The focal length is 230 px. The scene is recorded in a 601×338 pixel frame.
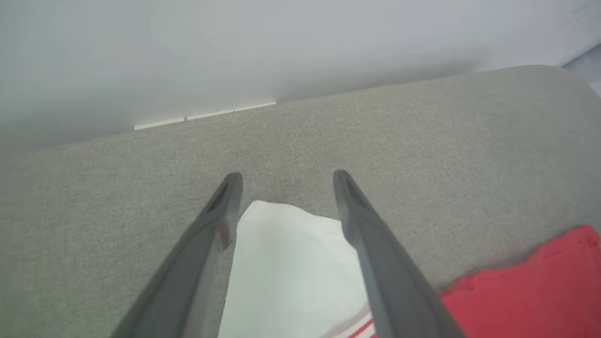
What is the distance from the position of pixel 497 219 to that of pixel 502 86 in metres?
0.23

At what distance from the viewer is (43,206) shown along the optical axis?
7.33 inches

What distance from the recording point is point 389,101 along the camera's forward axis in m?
0.30

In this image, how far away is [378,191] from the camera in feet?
0.78

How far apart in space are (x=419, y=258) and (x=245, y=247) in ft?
0.54

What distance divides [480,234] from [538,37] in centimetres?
49.2

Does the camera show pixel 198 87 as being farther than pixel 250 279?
Yes

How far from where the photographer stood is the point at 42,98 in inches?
11.84

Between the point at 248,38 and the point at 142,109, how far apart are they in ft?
0.69

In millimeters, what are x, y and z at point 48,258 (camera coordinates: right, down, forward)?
(-200, 78, 171)

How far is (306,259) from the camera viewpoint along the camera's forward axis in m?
0.20

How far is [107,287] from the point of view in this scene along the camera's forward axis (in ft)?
0.56

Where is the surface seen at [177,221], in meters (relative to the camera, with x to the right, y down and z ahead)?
(-0.106, 0.052, 0.198)

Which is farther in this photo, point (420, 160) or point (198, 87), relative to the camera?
point (198, 87)

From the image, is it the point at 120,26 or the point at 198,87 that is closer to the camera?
the point at 120,26

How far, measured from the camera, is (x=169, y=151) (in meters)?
0.23

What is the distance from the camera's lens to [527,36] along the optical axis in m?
0.43

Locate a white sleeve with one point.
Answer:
(291,263)
